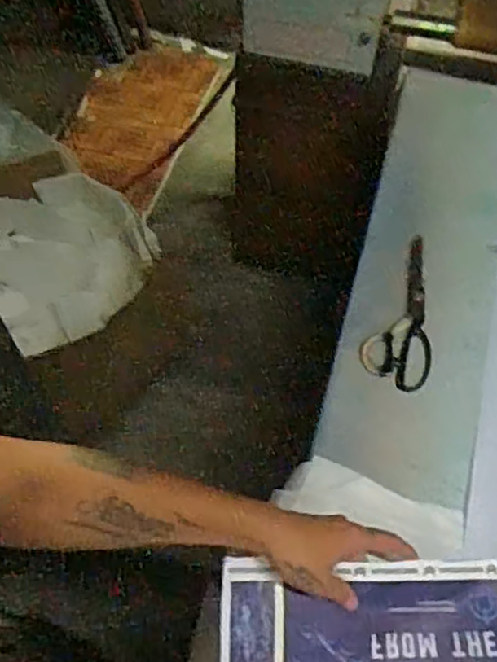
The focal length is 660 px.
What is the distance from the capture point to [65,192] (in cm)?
137.7

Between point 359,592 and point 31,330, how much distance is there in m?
0.992

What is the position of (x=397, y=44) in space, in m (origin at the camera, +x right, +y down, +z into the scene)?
(0.282, -0.545, 1.233)

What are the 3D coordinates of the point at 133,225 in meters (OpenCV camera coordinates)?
(-0.242, -0.223, 1.371)

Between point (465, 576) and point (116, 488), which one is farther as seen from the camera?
point (465, 576)

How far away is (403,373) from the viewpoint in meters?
0.770

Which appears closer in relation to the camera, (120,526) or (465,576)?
(120,526)

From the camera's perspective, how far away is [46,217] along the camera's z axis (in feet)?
4.597

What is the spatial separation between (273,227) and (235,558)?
39.77 inches

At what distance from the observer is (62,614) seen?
56.1cm

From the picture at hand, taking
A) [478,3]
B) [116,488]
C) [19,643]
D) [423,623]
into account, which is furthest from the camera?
[478,3]

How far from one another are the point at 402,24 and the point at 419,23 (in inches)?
1.18

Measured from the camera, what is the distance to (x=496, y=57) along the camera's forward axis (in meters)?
1.292

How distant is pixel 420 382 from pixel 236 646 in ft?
1.180

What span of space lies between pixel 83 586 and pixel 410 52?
3.694 ft

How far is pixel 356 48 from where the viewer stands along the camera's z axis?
1.175m

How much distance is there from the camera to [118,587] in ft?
1.857

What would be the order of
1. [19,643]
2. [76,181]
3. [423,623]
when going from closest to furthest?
[19,643] → [423,623] → [76,181]

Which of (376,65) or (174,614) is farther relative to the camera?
(376,65)

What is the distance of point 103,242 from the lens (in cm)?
139.3

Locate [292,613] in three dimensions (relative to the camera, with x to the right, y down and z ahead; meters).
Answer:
(0.040, 0.254, 0.595)

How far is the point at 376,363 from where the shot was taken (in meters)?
0.774

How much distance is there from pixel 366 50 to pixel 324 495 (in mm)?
853
